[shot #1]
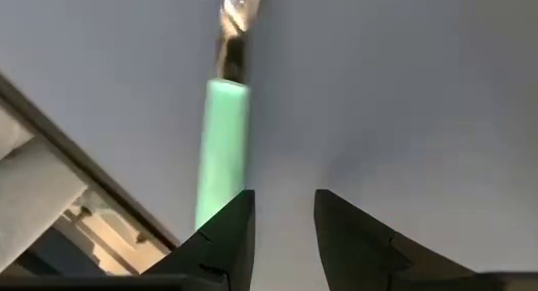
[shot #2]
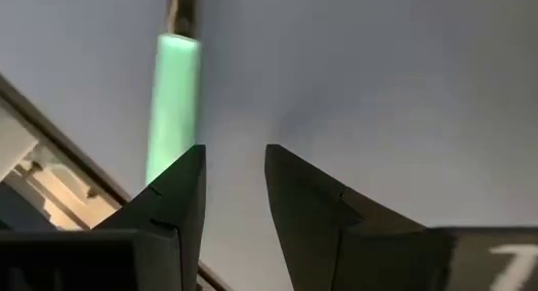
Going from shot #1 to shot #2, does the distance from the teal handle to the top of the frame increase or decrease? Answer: Decrease.
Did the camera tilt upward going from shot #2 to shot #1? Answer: Yes.
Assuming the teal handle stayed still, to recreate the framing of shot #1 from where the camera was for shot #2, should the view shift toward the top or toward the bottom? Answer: Toward the top.
